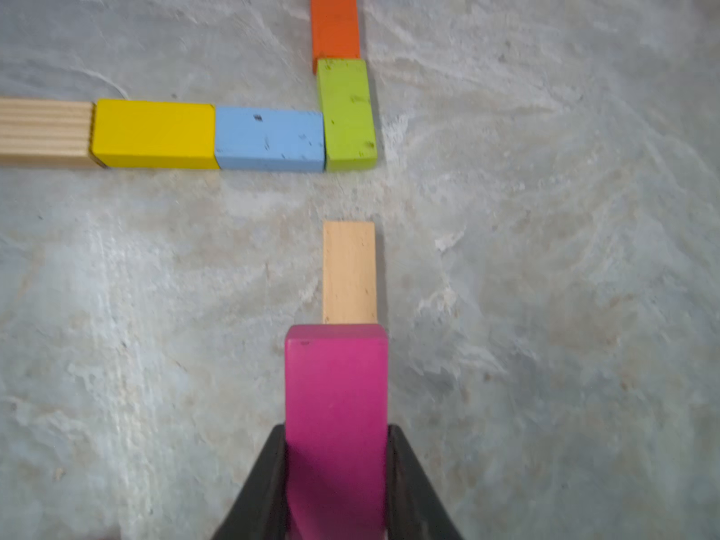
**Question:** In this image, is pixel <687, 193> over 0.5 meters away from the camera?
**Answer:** no

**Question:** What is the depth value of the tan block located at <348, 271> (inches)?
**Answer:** about 6.7 inches

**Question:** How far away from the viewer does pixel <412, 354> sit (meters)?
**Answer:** about 0.184 meters

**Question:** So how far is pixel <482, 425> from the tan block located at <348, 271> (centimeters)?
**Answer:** about 11.9 centimeters

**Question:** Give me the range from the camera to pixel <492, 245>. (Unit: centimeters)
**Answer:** about 20.7 centimeters

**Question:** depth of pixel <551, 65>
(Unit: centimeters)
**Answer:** about 24.1 centimeters

